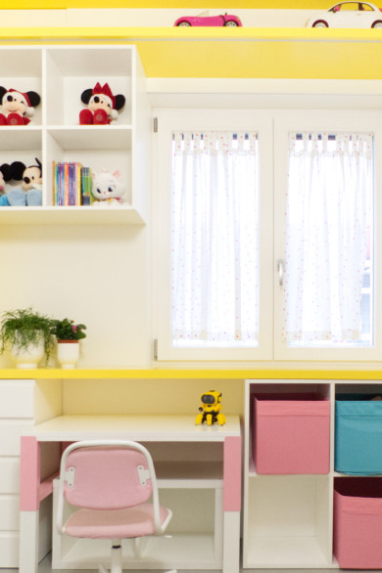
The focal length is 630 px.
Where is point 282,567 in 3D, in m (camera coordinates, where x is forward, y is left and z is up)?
(2.79, -0.42, -1.29)

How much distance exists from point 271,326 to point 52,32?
5.75 ft

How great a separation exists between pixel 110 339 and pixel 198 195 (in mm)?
899

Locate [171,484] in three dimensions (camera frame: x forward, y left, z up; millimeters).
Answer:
(2737, 85, -878)

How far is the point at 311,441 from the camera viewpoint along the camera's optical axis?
2.78 metres

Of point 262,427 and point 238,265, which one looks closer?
point 262,427

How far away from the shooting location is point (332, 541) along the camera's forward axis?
2.81m

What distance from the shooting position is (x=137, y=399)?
335cm

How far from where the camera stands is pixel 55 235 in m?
3.39

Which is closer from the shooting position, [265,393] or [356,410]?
[356,410]

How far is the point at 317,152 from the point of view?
132 inches

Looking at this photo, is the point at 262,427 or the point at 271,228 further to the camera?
the point at 271,228

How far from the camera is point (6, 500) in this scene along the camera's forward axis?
9.33 feet

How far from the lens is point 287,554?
2.90m

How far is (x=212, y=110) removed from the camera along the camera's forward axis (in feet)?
11.2

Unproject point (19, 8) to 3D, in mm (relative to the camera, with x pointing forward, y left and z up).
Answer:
(3409, 883, 1433)

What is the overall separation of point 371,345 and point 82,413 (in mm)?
1581

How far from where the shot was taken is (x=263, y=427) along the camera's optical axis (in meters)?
2.79

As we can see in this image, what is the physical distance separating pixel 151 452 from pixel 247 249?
1.19m

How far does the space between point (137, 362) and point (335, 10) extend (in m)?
1.99

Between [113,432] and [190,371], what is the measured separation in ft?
1.51
